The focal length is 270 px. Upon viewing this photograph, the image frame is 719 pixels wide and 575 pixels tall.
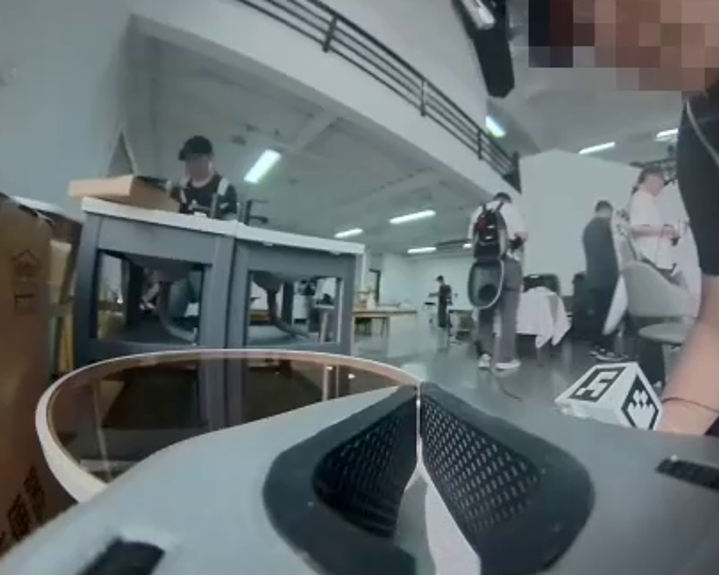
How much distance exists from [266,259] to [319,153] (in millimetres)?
3549

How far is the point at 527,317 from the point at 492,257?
25.66 inches

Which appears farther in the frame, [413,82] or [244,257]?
[413,82]

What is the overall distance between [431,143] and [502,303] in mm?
2247

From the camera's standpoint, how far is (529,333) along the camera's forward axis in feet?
6.794

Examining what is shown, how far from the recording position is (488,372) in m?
2.062

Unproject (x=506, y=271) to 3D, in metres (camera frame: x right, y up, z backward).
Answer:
(1.211, 0.113, -2.021)

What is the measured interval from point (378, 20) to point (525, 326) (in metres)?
4.244

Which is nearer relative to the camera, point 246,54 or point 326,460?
point 326,460

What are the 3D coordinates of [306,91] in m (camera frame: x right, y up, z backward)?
(-0.557, 1.807, -2.157)

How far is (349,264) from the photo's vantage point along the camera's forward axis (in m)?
0.936

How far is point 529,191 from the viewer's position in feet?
14.957

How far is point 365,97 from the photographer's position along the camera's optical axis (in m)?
2.419

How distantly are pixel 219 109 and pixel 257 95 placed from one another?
0.634 m

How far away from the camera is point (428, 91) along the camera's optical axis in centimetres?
324.1

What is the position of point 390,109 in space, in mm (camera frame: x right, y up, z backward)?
(295, 1995, -2621)

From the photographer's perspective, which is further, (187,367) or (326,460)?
(187,367)

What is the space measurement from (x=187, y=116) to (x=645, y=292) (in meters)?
4.758

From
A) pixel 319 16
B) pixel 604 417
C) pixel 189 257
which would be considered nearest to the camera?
pixel 604 417

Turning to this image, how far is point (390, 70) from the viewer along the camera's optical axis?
2829 mm

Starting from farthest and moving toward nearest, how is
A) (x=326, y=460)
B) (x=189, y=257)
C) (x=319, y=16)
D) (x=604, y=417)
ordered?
(x=319, y=16)
(x=189, y=257)
(x=604, y=417)
(x=326, y=460)

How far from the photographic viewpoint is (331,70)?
2.157 meters

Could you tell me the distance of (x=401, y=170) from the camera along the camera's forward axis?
4.036 m
